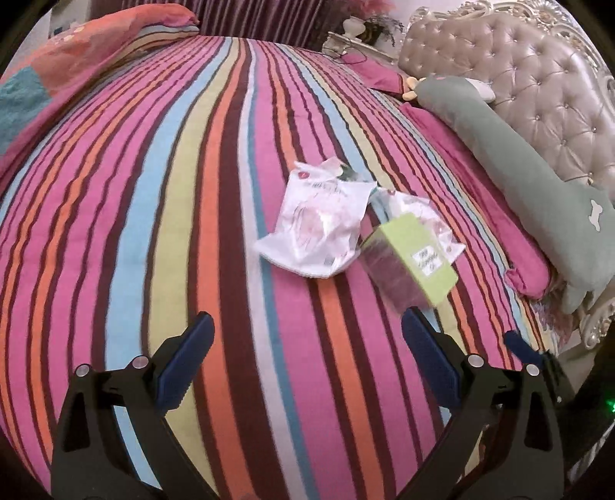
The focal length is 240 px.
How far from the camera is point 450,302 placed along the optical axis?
0.240m

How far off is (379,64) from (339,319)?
1.154 meters

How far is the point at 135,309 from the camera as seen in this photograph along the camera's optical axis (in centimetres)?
13.7

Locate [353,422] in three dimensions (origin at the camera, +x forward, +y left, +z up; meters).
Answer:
(0.142, -0.034, -0.130)

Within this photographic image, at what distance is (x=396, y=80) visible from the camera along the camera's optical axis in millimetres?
702

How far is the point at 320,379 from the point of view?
0.512 ft

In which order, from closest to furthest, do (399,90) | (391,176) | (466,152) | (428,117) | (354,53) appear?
(391,176)
(466,152)
(428,117)
(399,90)
(354,53)

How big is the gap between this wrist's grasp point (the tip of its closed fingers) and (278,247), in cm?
6.7

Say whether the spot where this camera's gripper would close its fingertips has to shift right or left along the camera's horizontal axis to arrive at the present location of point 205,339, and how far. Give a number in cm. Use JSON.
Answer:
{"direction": "left", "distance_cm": 4.6}

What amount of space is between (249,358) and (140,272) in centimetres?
10.8

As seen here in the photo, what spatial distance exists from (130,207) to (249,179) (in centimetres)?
12.8

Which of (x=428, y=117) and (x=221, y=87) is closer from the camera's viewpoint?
(x=221, y=87)

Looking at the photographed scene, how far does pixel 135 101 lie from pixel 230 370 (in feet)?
1.430

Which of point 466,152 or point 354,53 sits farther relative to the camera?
point 354,53

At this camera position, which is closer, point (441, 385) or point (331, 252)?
point (441, 385)

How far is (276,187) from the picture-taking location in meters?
0.246

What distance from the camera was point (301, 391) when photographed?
147 mm

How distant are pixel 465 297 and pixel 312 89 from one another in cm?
53.3

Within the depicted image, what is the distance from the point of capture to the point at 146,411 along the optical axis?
4.2cm

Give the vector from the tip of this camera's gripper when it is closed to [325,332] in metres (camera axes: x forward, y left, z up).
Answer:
(0.047, -0.014, -0.030)

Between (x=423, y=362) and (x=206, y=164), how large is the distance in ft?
0.857

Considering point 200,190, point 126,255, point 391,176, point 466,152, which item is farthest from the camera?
point 466,152

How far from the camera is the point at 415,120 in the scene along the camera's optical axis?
0.604 metres

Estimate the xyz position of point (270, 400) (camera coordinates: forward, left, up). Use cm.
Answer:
(13.7, 2.5, -10.3)

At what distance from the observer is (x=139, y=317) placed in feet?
0.443

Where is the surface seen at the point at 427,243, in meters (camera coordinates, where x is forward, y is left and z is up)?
(0.200, -0.111, 0.006)

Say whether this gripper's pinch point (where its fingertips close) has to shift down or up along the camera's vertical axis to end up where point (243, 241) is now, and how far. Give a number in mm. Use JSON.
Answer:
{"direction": "up", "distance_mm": 42}
